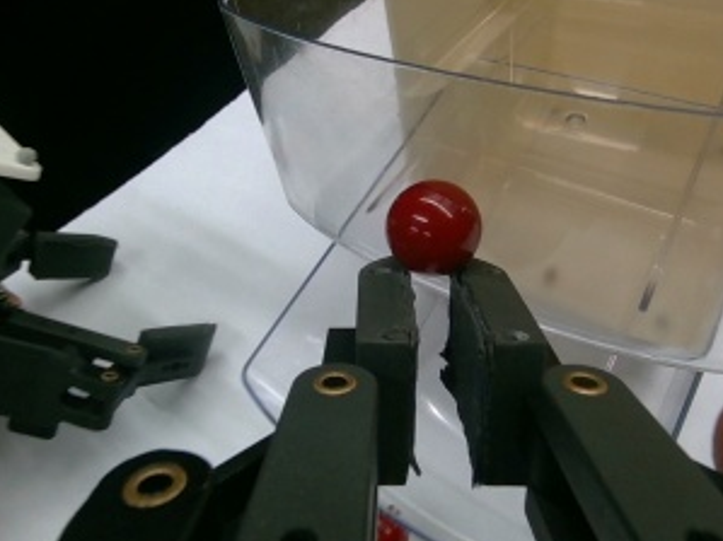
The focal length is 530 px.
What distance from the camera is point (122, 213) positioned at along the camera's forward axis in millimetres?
338

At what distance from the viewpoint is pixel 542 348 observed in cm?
7.3

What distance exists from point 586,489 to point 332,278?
0.730ft

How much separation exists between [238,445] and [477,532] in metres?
0.10

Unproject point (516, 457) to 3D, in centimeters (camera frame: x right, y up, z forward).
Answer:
(2.3, -2.8, 7.7)

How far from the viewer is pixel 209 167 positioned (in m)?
0.36

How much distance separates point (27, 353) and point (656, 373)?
0.23 meters

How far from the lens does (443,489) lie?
0.652 feet

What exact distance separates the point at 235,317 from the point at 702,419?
0.691 feet

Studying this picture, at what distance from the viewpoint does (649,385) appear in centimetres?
20.8

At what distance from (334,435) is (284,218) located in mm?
259

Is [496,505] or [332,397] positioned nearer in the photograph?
[332,397]

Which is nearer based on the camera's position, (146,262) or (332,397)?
(332,397)

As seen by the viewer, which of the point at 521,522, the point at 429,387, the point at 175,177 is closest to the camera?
the point at 521,522

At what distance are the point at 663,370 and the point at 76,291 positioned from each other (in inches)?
11.76

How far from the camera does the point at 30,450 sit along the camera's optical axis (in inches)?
9.49

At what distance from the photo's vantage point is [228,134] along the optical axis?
1.238 ft

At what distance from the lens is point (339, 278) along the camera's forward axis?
273 millimetres

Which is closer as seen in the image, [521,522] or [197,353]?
[521,522]

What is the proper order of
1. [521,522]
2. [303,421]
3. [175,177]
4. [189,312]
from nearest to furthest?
[303,421]
[521,522]
[189,312]
[175,177]

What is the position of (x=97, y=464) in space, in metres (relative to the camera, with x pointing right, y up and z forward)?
(-0.113, -0.084, 0.231)

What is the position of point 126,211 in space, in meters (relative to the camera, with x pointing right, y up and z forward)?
(-0.148, 0.038, 0.339)

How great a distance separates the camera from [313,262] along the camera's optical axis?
0.932 ft
